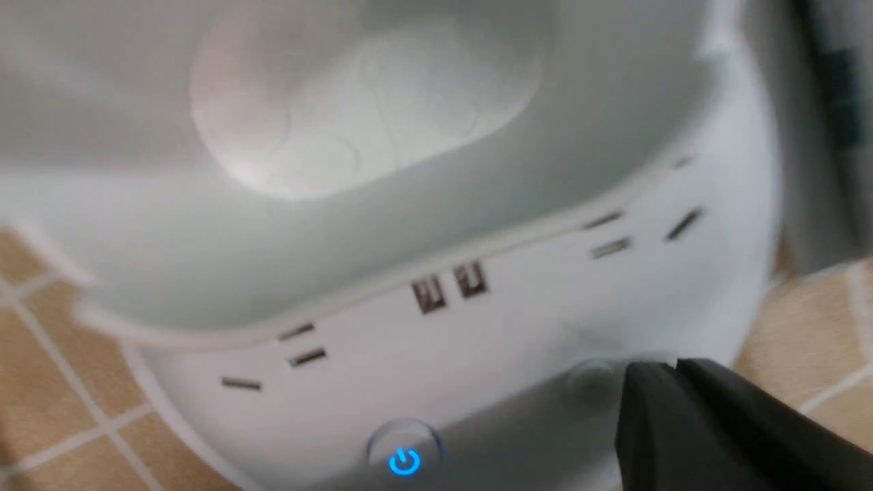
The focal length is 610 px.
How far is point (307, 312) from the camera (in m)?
0.068
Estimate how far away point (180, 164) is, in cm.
9.9
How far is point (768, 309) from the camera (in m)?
0.162
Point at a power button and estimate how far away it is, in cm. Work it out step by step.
Pixel: (404, 451)
Edges: (372, 468), (435, 433)
Apparent size = √((435 - 372)² + (468 - 433)²) = 72 px
Real size ≈ 1.6 cm
Depth = focal length · real size / apparent size = 610 · 1.6 / 72 = 13.6 cm
